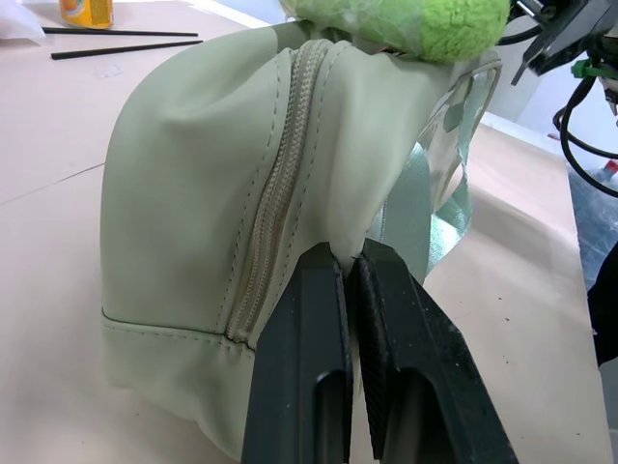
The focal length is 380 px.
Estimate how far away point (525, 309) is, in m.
0.28
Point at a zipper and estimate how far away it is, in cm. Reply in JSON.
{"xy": [273, 207], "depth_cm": 10.2}
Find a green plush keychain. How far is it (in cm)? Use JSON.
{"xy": [440, 31], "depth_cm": 10.7}
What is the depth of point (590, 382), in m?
0.24
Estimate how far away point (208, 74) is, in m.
0.10
